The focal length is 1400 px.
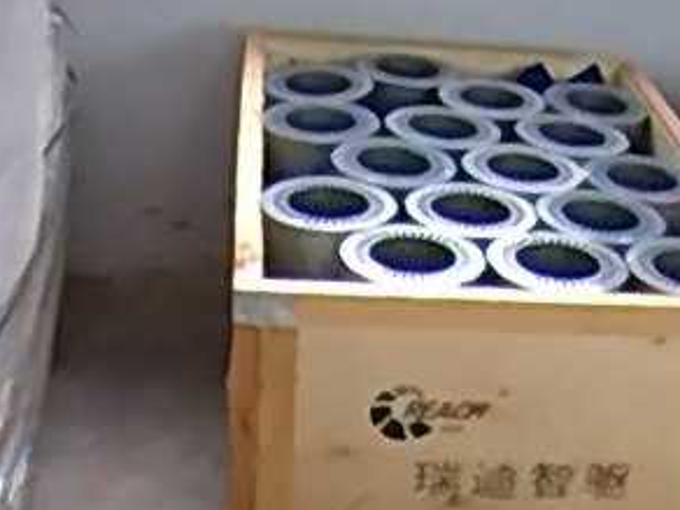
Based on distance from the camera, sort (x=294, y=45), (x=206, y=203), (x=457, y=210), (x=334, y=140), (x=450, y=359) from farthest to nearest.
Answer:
(x=206, y=203)
(x=294, y=45)
(x=334, y=140)
(x=457, y=210)
(x=450, y=359)

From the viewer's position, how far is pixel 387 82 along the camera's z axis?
6.460ft

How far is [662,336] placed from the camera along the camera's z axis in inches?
56.29

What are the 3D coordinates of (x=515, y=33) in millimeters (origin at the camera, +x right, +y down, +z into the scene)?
(274, -344, 2197)

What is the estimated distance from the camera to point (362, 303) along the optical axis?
4.732 ft

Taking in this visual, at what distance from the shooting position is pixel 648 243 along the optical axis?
155.2 centimetres

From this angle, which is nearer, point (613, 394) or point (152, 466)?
point (613, 394)

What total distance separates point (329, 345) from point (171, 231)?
951 mm

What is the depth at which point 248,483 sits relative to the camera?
1507 millimetres

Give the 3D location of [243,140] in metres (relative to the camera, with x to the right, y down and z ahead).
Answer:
(-0.117, -0.138, 1.747)

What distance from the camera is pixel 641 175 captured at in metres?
1.75

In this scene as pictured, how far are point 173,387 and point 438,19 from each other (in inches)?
27.34

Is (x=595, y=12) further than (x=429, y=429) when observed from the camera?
Yes

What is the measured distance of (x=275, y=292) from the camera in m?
1.43

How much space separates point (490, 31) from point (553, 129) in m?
0.41

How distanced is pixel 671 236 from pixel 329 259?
409 millimetres

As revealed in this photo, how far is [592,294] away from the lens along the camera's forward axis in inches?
56.95

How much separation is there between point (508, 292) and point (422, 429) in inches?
6.89

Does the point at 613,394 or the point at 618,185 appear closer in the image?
the point at 613,394

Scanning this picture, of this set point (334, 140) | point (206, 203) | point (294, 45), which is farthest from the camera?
point (206, 203)

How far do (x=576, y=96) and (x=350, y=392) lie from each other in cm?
69.6

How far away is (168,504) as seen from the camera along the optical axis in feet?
6.22

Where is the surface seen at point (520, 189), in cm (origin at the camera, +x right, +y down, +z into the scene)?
(21.3, -7.7, 165.5)
